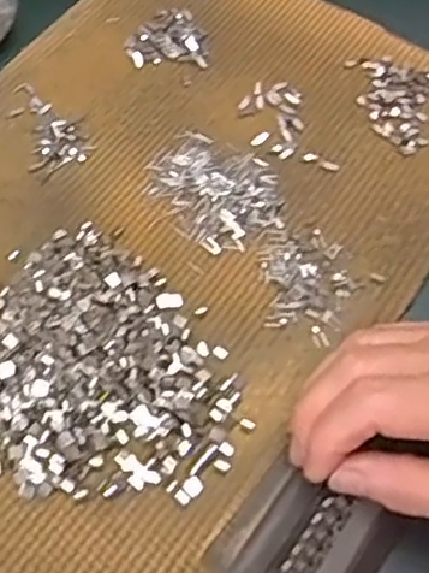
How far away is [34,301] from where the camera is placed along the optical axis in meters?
0.36

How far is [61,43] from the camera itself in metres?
0.44

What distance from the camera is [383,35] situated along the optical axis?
0.45m

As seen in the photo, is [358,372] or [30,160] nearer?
[358,372]

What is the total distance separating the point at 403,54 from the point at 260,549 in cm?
28.6

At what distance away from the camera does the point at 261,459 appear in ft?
1.15

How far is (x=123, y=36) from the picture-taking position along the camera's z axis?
44.4cm

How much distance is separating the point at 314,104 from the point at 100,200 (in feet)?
0.46

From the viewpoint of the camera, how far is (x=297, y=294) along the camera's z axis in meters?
0.38

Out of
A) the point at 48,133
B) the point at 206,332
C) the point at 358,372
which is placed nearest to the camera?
the point at 358,372

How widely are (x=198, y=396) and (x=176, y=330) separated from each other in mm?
32

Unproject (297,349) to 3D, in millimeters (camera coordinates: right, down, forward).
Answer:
(38, 27, 373)

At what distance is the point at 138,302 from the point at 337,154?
0.468 ft

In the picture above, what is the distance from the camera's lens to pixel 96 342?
13.88 inches

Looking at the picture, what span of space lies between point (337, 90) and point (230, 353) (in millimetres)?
174

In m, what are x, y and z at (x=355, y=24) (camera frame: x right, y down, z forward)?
(0.090, -0.165, 0.457)

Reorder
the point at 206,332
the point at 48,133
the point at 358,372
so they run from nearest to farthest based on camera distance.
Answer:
1. the point at 358,372
2. the point at 206,332
3. the point at 48,133

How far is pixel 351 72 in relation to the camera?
44.2cm

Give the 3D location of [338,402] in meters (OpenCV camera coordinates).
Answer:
(0.046, 0.042, 0.313)

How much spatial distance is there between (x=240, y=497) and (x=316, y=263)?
11.7cm

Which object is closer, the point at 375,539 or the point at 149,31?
the point at 375,539

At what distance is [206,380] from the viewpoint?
35.9 centimetres
